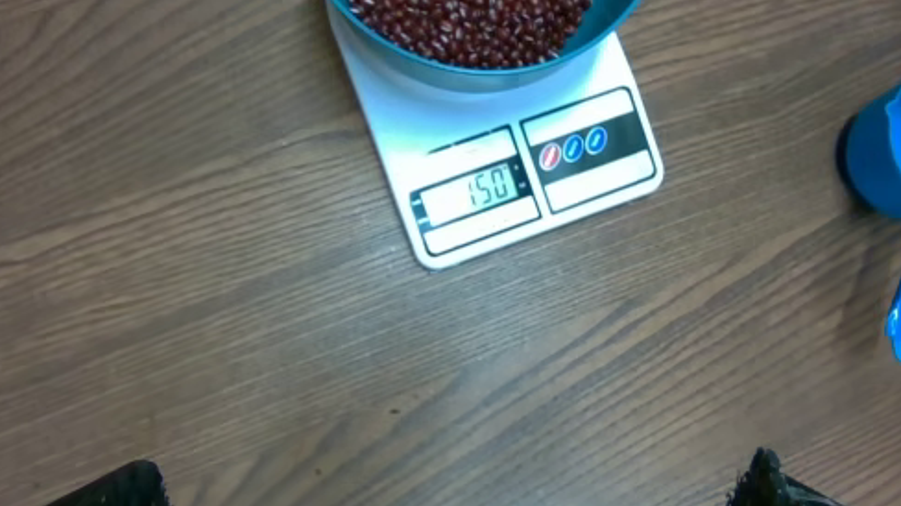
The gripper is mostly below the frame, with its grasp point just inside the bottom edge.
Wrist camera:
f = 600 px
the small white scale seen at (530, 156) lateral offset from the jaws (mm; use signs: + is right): 39
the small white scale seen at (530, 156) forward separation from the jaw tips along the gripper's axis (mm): 266
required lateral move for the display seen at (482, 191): right
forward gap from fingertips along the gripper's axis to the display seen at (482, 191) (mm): 255
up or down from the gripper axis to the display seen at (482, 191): down
